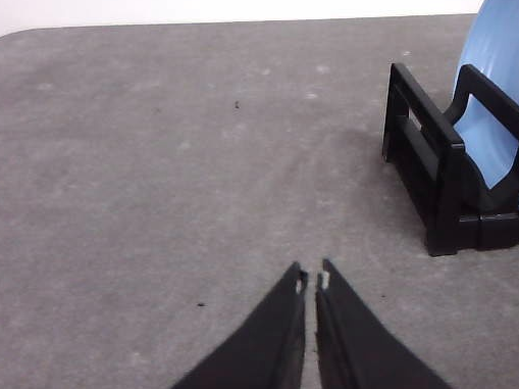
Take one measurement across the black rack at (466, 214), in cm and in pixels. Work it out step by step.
Real size ≈ 10.4 cm
Opposite edges: (494, 84), (510, 247)
Size in the image = √((510 - 494)² + (247 - 84)²) = 164 px
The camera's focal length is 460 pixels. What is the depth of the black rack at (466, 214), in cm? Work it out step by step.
Distance from the camera = focal length · real size / size in the image = 460 · 10.4 / 164 = 29.2 cm
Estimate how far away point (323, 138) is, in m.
0.411
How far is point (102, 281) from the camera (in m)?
0.274
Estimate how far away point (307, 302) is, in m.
0.108
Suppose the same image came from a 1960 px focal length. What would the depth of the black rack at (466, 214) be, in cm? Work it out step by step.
Distance from the camera = focal length · real size / size in the image = 1960 · 10.4 / 164 = 124.3 cm
